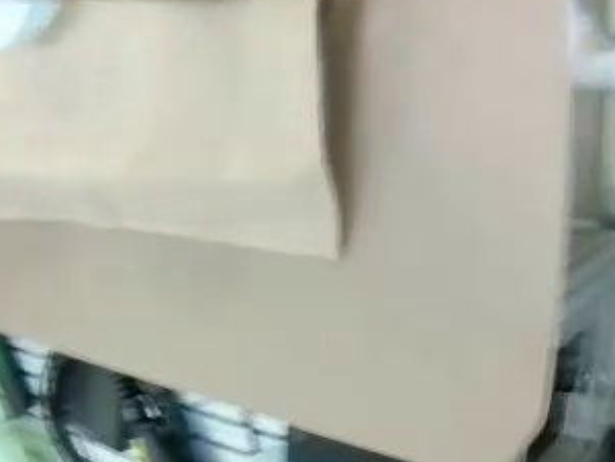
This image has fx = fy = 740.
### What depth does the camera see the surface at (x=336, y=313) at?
Approximately 44.8 centimeters

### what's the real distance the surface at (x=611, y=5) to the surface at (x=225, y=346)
Approximately 97.1 centimeters

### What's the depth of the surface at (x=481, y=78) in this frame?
Approximately 37.7 centimeters

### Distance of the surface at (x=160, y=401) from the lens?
Approximately 74.4 centimeters

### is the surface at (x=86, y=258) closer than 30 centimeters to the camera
No

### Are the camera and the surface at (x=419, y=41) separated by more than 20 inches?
No

